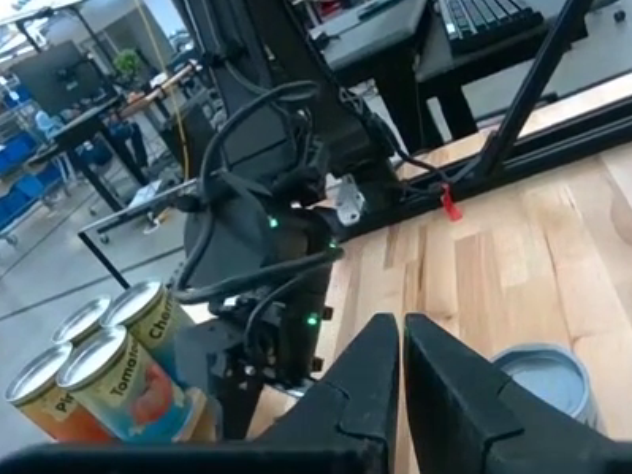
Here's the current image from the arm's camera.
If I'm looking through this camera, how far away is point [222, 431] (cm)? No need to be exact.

41 centimeters.

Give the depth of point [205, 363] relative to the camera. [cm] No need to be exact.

34 centimeters.

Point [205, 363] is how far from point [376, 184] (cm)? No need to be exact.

39 centimeters.

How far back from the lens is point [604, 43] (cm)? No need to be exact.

278 centimeters.

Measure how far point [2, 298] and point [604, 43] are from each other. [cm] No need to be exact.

496 centimeters.

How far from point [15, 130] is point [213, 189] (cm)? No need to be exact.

588 centimeters.

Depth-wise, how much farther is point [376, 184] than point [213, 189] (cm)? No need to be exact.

33 centimeters.

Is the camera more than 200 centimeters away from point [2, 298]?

Yep.

